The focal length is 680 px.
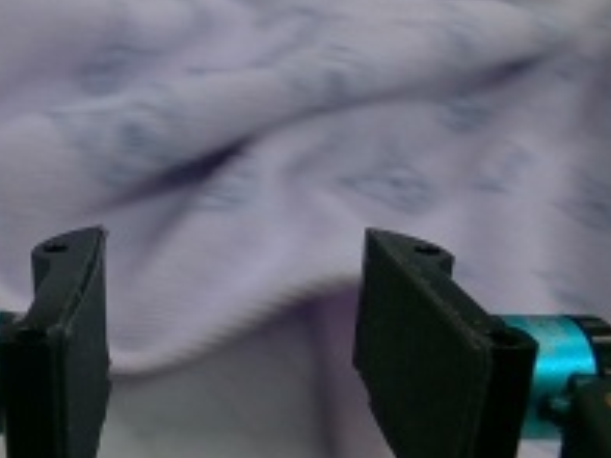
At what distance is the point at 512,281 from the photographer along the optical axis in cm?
17.4

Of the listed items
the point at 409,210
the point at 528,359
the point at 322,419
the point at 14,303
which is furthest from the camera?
the point at 409,210

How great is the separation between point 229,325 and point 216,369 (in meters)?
0.025

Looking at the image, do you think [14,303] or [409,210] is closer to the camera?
[14,303]

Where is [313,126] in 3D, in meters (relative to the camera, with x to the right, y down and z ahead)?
(0.001, -0.026, 0.175)

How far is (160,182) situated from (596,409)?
10.6cm

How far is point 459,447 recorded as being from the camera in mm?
76

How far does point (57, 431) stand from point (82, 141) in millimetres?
88

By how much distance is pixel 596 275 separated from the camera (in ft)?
0.592

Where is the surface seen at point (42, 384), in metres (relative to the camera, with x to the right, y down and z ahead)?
(-0.028, 0.017, 0.067)

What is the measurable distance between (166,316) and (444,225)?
0.082 m

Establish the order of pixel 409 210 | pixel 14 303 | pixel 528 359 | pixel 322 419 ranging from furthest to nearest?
pixel 409 210
pixel 322 419
pixel 14 303
pixel 528 359

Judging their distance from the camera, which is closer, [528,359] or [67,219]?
[528,359]

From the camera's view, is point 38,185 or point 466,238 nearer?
point 38,185

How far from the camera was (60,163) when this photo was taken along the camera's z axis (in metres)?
0.138

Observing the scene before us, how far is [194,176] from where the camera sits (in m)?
0.161

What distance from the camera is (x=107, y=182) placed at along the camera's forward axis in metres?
0.142

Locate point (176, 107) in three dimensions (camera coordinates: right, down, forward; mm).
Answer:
(-30, -28, 153)

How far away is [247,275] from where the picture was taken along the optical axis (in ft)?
0.443

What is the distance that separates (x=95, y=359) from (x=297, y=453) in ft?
0.237

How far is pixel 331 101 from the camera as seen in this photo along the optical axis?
0.177 metres

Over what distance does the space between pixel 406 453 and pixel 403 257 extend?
2.5 cm

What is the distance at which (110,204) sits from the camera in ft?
0.473
